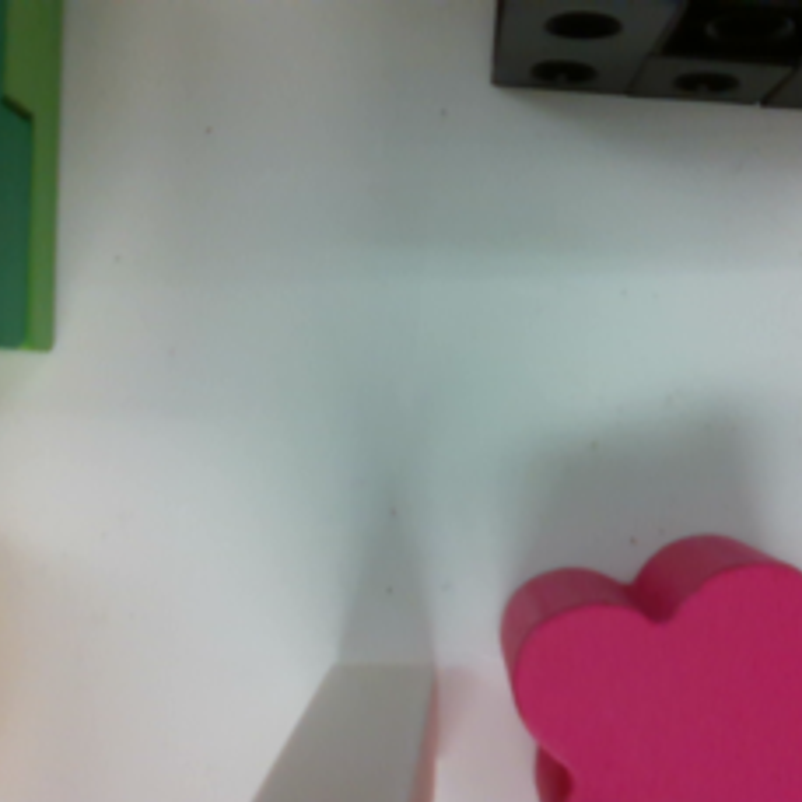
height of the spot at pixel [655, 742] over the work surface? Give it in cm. approximately 2.5 cm
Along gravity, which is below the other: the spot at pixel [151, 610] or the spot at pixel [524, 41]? the spot at pixel [151, 610]
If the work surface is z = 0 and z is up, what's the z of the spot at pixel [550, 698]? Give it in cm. approximately 2.5 cm
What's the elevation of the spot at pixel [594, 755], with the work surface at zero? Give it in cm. approximately 2.5 cm
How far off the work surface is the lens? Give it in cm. approximately 15.3 cm
